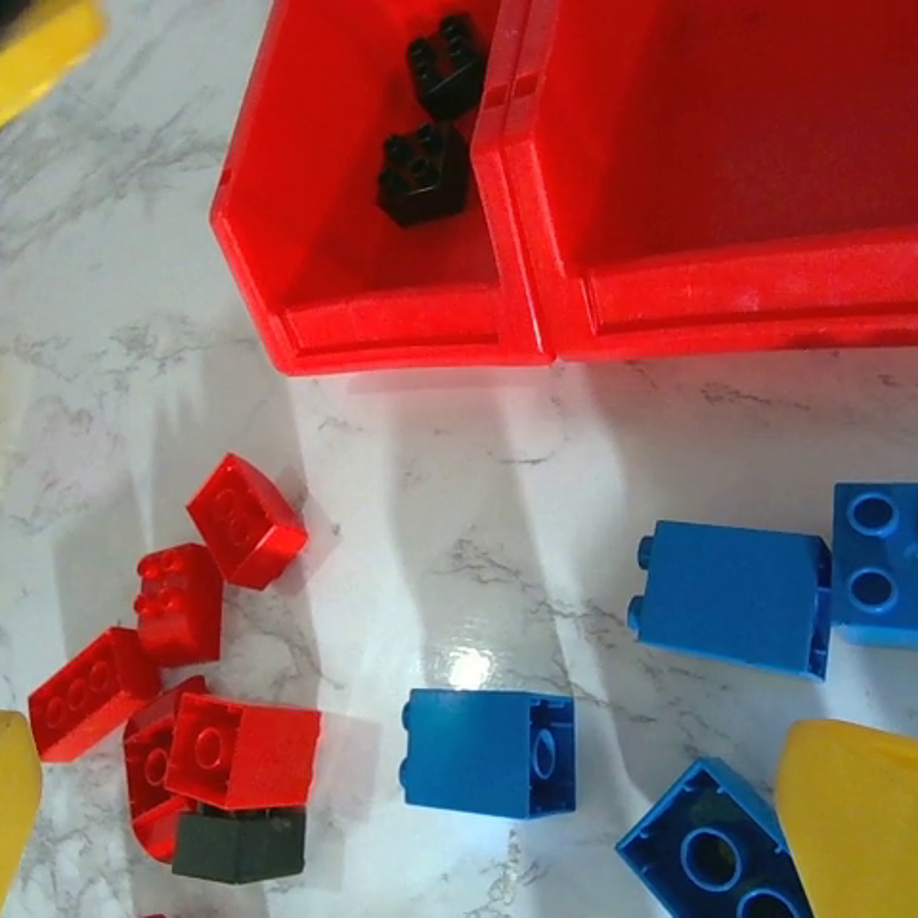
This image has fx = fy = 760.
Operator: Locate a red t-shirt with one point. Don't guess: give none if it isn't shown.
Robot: none
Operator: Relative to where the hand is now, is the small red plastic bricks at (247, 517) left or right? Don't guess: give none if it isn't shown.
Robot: left
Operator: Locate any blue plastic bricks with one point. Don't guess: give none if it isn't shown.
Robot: (729, 593)
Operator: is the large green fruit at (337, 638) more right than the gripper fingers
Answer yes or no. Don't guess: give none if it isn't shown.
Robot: none
